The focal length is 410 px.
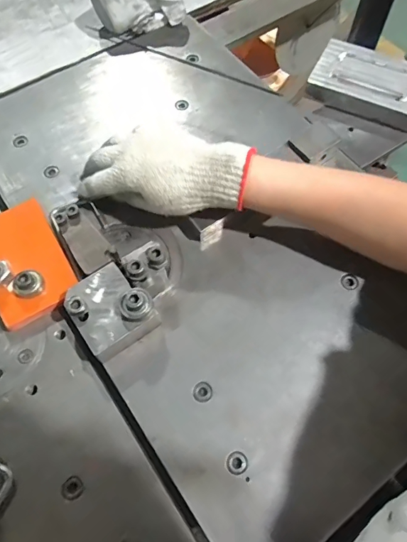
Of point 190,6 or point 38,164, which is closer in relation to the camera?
point 38,164

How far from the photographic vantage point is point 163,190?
1.272 ft

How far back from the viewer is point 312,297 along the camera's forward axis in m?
0.407

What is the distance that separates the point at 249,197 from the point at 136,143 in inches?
4.79

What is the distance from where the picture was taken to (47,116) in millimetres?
527

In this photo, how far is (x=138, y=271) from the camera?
1.245ft

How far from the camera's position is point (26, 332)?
1.309 feet

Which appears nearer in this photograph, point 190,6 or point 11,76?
point 11,76

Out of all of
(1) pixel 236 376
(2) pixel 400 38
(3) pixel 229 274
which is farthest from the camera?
(2) pixel 400 38

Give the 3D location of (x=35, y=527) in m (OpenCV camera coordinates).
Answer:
(-0.133, 0.203, 0.336)

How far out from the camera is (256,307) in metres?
0.410

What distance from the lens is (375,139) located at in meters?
0.493

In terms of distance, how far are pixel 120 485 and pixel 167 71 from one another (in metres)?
0.490

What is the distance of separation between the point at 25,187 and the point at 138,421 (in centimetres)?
28.8

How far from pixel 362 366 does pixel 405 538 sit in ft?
0.452

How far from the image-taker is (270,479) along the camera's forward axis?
0.339 meters

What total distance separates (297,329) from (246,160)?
169 millimetres

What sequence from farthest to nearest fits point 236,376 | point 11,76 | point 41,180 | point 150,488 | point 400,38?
point 400,38, point 11,76, point 41,180, point 236,376, point 150,488

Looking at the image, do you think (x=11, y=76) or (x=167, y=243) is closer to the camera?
(x=167, y=243)

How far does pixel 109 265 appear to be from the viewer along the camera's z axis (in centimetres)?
39.5

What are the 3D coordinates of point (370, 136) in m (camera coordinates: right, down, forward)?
(0.205, -0.165, 0.496)

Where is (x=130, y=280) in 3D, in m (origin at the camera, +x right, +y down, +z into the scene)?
(-0.068, 0.009, 0.388)

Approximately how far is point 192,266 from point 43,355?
16.4 cm
